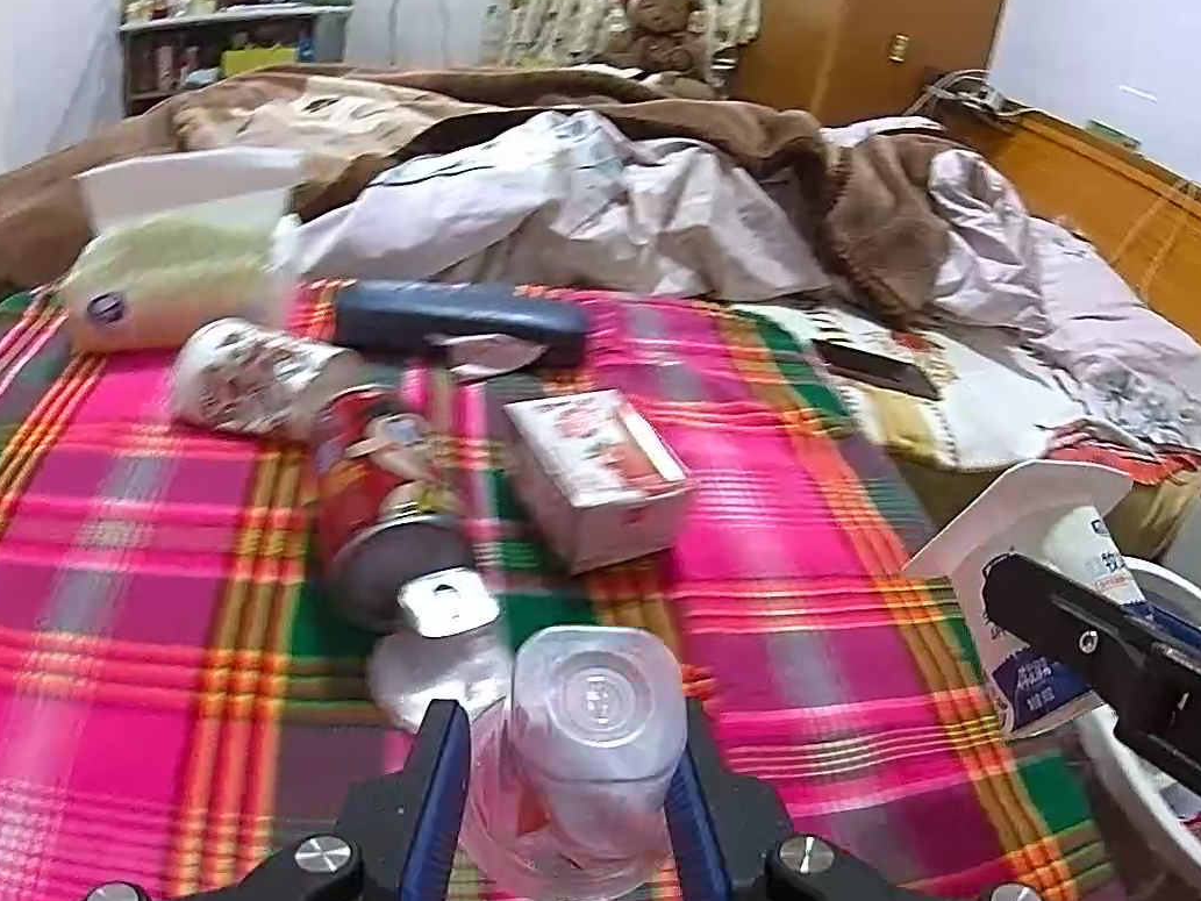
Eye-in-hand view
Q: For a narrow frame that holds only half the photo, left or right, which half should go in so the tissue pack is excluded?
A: Right.
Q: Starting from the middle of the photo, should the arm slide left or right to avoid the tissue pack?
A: Right.
